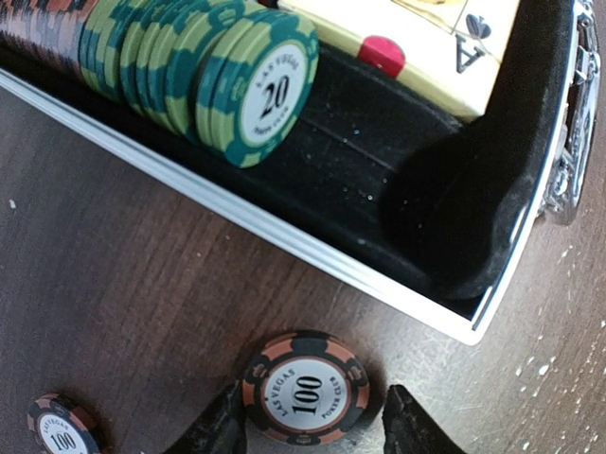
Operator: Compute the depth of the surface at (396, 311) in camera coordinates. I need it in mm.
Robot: approximately 99 millimetres
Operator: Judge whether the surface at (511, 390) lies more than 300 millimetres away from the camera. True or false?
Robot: false
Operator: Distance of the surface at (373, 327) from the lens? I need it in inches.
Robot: approximately 3.9 inches
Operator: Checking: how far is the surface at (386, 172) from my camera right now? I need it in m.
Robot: approximately 0.093 metres
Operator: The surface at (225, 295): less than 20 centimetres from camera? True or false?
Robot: true
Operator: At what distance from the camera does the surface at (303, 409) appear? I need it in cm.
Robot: approximately 8.9 centimetres
